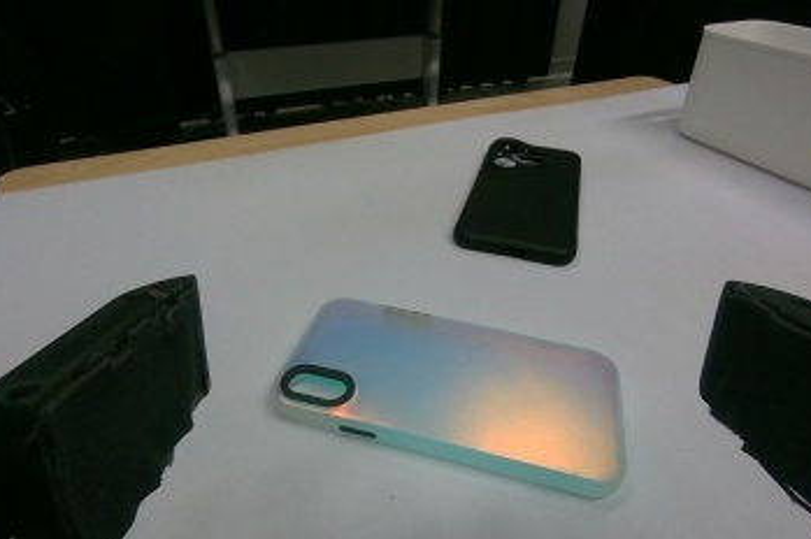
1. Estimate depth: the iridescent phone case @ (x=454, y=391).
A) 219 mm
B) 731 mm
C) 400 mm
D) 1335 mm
A)
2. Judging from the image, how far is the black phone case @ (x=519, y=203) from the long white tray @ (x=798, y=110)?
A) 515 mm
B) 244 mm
B)
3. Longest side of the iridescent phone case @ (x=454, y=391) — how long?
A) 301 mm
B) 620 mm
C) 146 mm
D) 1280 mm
C)
